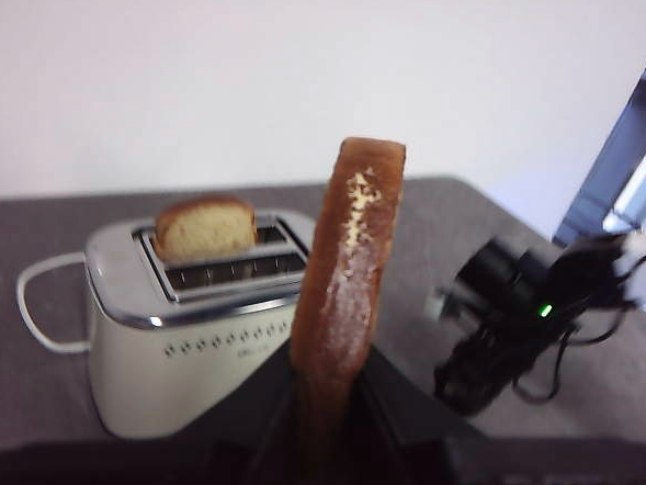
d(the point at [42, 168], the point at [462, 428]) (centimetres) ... 87
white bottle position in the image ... not in frame
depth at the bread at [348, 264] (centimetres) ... 10
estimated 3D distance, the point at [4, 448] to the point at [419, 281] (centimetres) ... 63
